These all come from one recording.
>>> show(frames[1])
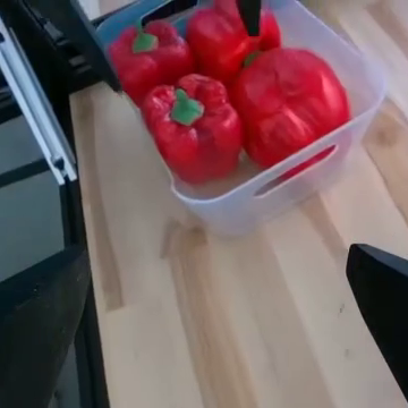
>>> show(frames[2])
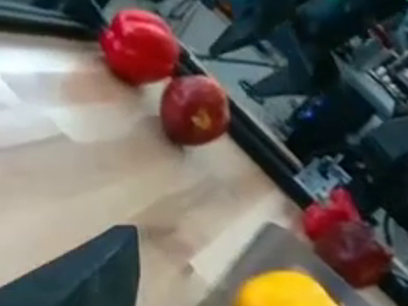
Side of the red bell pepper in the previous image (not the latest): right.
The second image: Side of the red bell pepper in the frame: left.
